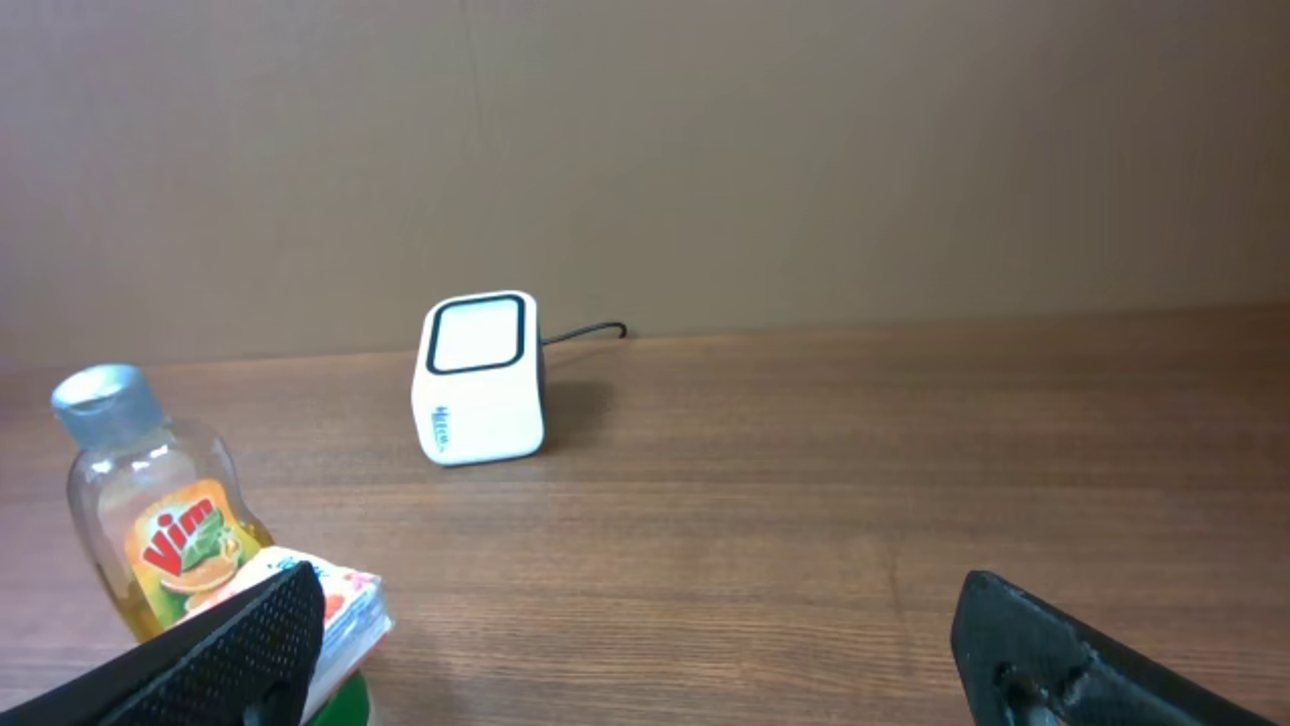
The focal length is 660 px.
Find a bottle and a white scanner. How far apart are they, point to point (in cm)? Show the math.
Bottle: at (172, 533), depth ≈ 27.7 cm
White scanner: at (476, 380), depth ≈ 45.4 cm
Offset across the image ≈ 10.6 cm
Depth offset = 45.4 − 27.7 = 17.7 cm
Distance = √(offset across the image² + depth offset²) = √(10.6² + 17.7²) = 20.6 cm
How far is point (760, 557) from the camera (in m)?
0.356
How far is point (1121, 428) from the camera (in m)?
0.419
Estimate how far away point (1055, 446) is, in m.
0.412
